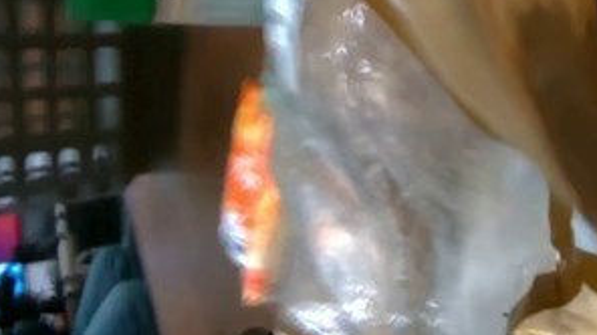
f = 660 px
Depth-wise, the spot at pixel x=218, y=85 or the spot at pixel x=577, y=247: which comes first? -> Of the spot at pixel x=218, y=85 and the spot at pixel x=577, y=247, the shallower in depth is the spot at pixel x=577, y=247.
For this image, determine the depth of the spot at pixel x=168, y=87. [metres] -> Seen from the camera, the spot at pixel x=168, y=87 lies at a depth of 0.504 meters.
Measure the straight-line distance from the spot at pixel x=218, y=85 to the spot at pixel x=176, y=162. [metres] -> As the crow flies, the spot at pixel x=218, y=85 to the spot at pixel x=176, y=162 is 0.151 meters.
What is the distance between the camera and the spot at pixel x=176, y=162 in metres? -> Measured from the camera, the spot at pixel x=176, y=162 is 0.530 meters away.
